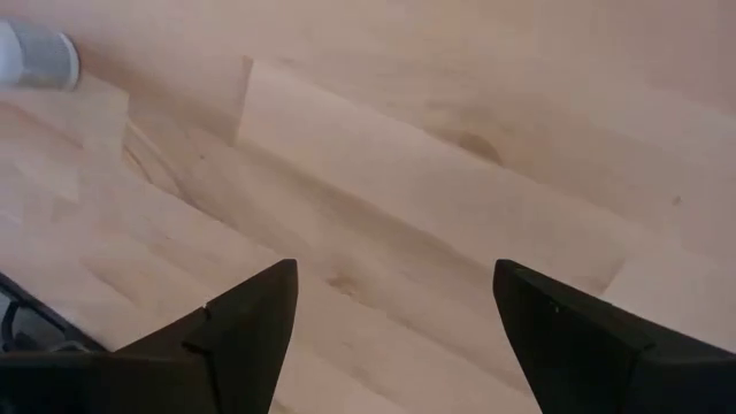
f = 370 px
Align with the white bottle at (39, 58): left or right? Left.
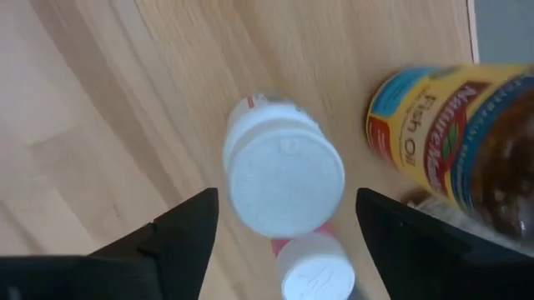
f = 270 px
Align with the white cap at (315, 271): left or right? Right.
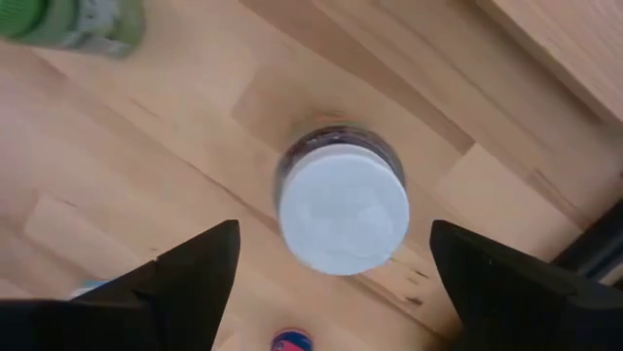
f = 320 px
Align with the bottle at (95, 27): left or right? Left.
